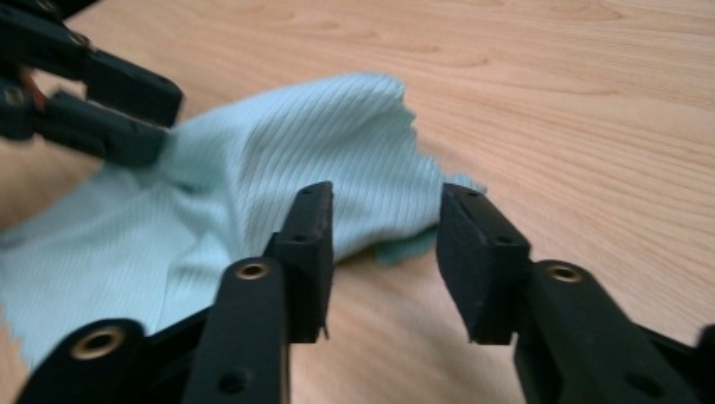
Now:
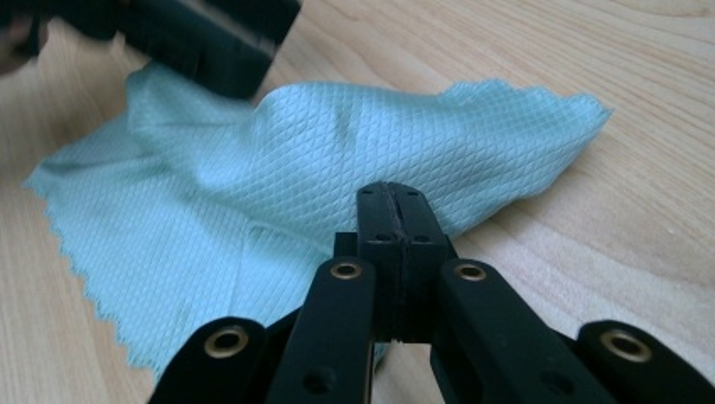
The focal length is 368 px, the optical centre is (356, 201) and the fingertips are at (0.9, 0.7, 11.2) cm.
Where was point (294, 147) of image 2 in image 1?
[198, 200]
